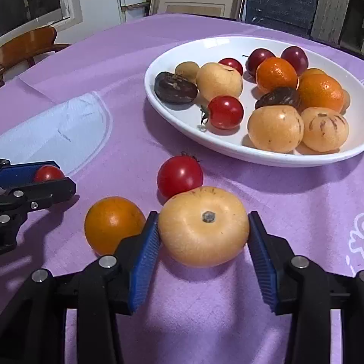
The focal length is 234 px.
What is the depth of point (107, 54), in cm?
38.0
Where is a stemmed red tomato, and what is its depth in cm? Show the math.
Position in the image: (180, 176)
Endpoints: (156, 183), (200, 166)
Span in pixels = √((200 − 156)² + (183 − 166)²) = 47 px
Physical span ≈ 3.1 cm
Distance = focal length × physical span / span in pixels = 234 × 3.1 / 47 = 15.4 cm
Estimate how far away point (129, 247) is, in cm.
8.7
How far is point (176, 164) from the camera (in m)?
0.152
